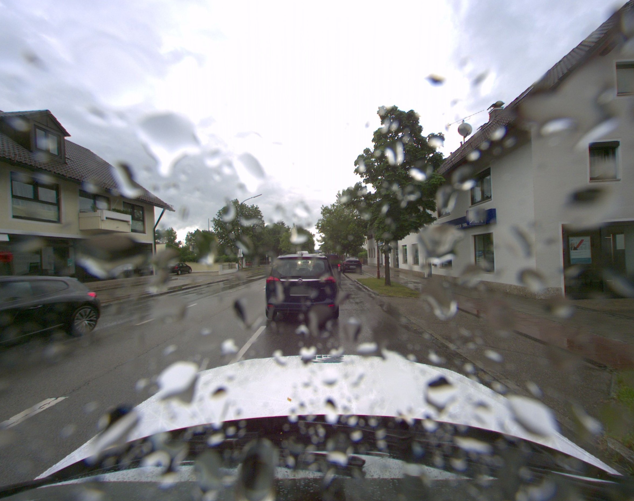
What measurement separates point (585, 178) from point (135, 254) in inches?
1076

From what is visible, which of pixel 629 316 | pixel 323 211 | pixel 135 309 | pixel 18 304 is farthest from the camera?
pixel 323 211

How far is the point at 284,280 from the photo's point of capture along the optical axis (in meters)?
5.83

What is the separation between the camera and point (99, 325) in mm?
6137

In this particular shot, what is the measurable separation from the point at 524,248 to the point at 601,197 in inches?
99.3

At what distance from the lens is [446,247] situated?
15217 millimetres

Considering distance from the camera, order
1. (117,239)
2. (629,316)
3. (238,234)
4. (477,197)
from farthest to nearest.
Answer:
1. (238,234)
2. (117,239)
3. (477,197)
4. (629,316)

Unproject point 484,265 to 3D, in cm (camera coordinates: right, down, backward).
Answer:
(722, 66, -1115)

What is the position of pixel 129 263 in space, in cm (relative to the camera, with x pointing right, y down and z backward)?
(-1564, 113, -2188)

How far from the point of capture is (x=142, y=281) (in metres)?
18.3

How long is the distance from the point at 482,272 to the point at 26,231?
841 inches

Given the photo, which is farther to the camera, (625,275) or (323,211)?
(323,211)

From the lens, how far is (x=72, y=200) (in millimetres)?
15308

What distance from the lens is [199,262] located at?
34236mm

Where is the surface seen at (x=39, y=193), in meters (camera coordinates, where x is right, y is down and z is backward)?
(-14.43, -2.92, -13.71)

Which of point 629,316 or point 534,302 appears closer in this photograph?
point 629,316

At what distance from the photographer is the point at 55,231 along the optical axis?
14.2 meters

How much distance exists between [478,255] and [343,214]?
89.6ft

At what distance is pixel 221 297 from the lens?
412 inches

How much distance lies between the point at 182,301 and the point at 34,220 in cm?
1004

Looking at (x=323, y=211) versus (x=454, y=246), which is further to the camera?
(x=323, y=211)

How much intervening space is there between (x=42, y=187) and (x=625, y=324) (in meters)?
23.1

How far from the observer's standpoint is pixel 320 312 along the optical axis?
574 centimetres
